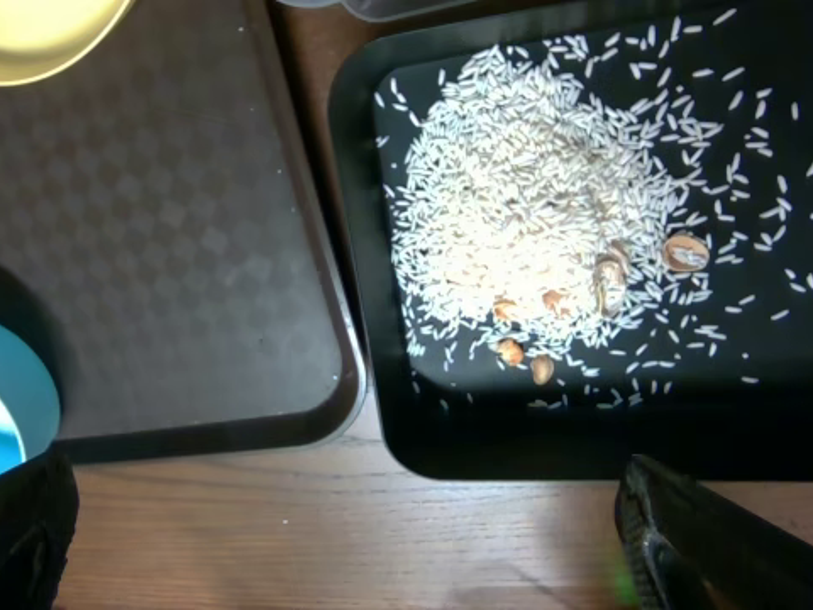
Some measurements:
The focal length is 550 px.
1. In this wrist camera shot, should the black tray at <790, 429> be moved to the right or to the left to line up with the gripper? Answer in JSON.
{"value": "left"}
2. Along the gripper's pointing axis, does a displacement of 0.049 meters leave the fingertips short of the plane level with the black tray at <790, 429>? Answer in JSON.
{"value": true}
